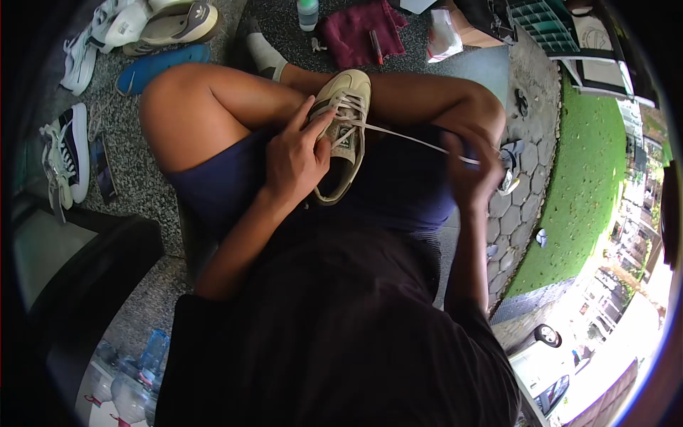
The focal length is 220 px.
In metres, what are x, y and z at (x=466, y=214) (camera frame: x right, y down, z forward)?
(0.191, -0.002, 0.307)

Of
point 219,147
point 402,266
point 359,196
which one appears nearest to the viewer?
point 219,147

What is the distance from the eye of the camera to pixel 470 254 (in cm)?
32.1

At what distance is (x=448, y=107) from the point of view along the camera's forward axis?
1.091ft

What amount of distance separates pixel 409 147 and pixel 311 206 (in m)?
0.244

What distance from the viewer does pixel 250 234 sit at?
302 millimetres

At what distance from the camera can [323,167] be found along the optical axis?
0.310 metres

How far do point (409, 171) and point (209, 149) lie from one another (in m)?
0.373

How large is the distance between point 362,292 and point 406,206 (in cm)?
23.4

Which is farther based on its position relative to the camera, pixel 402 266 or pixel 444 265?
pixel 444 265

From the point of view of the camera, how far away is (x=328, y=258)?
27.8 cm

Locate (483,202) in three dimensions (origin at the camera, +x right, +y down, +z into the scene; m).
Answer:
(0.215, -0.020, 0.292)

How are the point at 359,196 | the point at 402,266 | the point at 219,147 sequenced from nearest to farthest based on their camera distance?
the point at 219,147
the point at 402,266
the point at 359,196

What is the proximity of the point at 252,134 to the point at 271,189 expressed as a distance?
0.092 metres

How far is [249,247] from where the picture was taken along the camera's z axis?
0.301 m

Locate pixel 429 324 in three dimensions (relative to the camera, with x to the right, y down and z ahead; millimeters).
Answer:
(101, 131, 226)

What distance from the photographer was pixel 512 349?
240.0cm

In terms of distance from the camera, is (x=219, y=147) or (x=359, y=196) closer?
(x=219, y=147)

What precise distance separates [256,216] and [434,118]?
35.5 centimetres

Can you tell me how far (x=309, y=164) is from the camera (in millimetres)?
283

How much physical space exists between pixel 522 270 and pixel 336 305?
1725 mm

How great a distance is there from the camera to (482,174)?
26.1 cm

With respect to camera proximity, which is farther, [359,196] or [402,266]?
[359,196]
